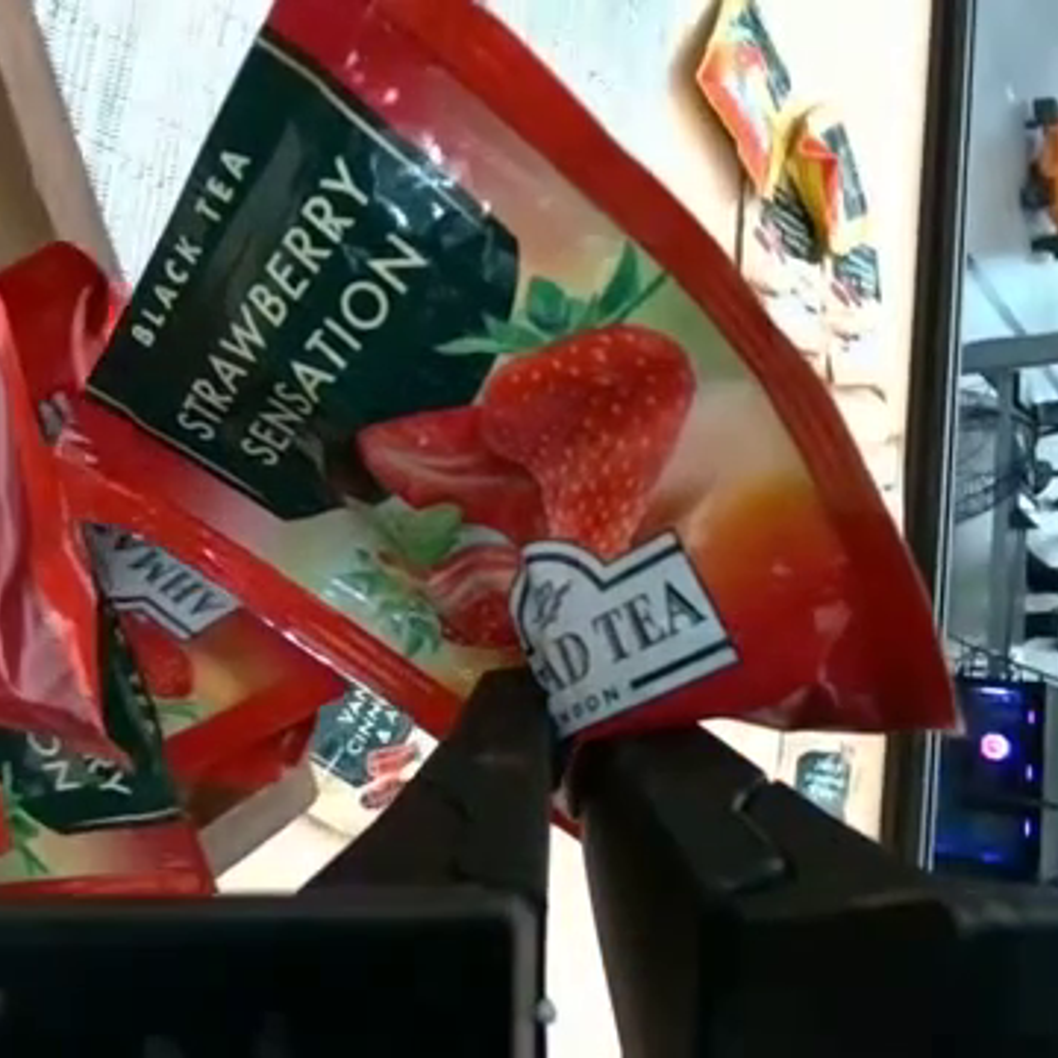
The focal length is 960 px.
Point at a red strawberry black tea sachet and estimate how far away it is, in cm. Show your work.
Pixel: (456, 415)
Edge pixels: (182, 196), (947, 684)
Span in pixels = √((947 − 182)² + (684 − 196)²) = 907 px
Real span ≈ 8.4 cm
Depth = focal length × real span ÷ span in pixels = 960 × 8.4 ÷ 907 = 8.9 cm
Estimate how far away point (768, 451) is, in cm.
8.2
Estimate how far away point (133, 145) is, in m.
0.196
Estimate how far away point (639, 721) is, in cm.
8.6
